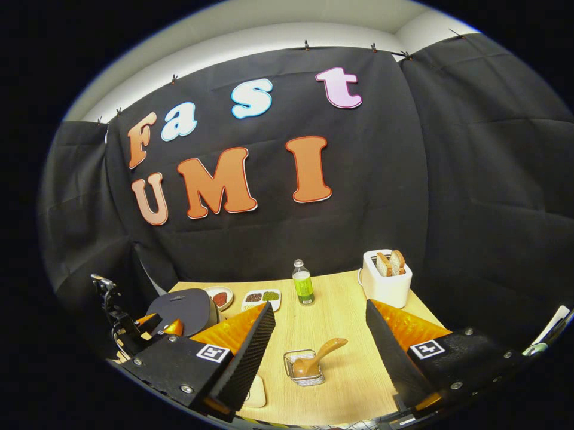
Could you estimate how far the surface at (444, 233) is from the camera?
628 millimetres
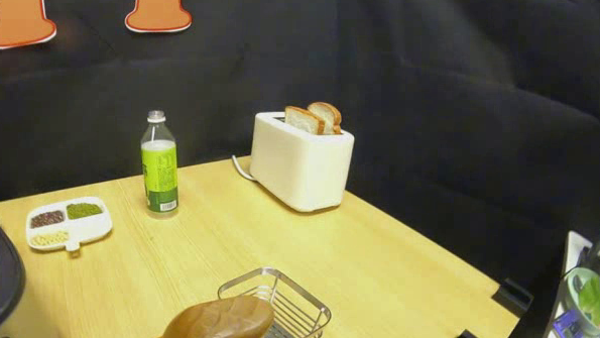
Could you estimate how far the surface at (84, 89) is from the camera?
575 millimetres
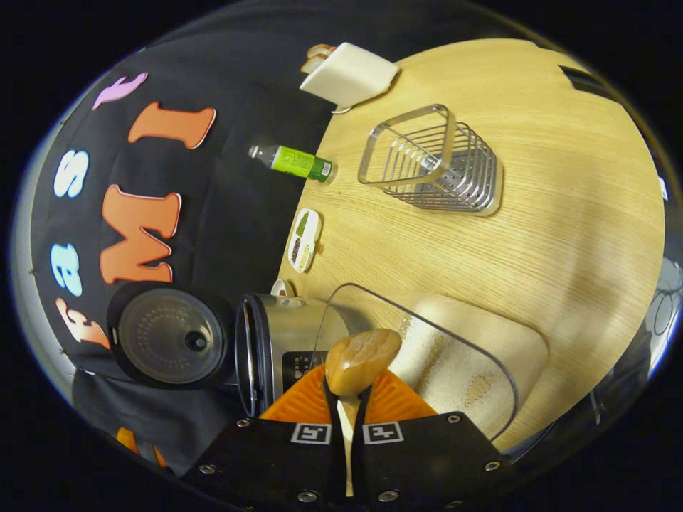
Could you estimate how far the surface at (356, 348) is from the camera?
99 millimetres
